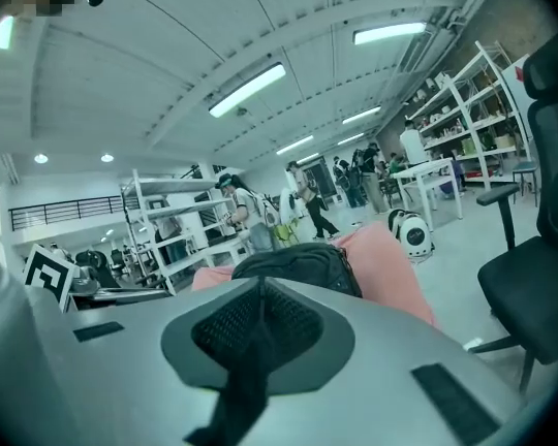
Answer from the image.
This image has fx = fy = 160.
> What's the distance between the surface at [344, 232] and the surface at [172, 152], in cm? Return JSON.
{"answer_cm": 382}
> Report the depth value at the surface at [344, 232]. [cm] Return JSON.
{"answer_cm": 286}
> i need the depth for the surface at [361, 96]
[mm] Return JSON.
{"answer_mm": 2960}
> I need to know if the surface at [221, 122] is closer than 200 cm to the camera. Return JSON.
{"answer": false}
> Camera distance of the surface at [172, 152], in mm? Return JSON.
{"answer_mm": 2574}
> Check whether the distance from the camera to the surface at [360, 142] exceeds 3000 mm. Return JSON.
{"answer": true}
